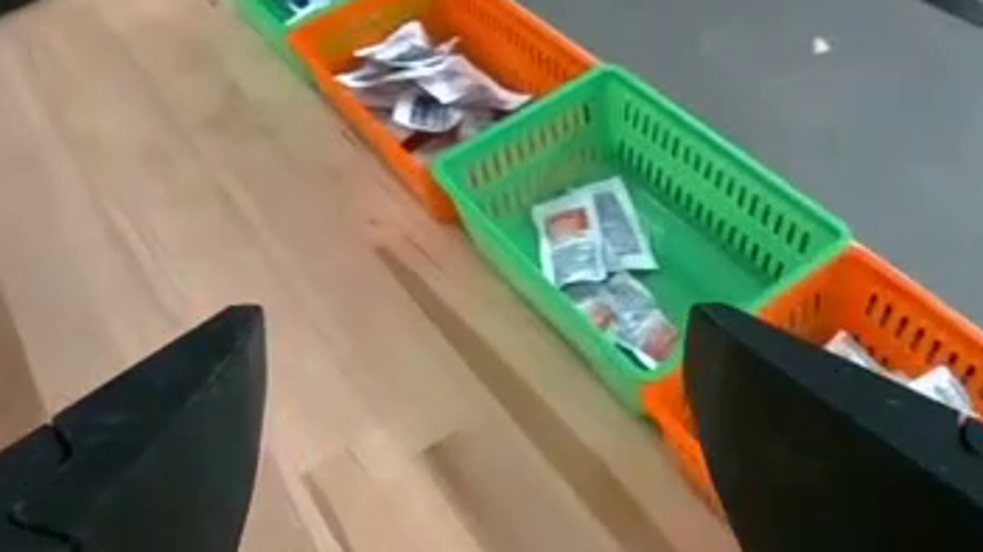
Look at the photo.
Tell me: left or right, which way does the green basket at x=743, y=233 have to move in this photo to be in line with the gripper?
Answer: Left.
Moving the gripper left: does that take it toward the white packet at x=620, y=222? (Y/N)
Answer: N.
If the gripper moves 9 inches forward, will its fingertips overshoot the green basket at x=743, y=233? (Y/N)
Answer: N.
